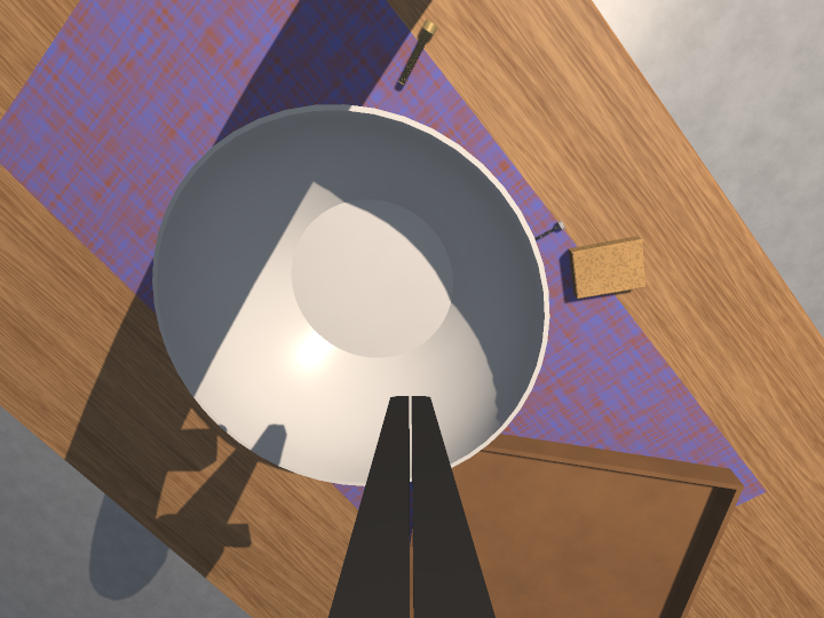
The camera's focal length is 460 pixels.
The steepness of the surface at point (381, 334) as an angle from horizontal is 0°.
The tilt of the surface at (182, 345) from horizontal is 83°.
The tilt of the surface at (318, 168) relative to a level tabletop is 46°.
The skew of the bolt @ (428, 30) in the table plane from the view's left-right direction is 60°.
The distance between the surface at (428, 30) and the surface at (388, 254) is 0.16 m.
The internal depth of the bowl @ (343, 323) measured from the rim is 0.09 m.
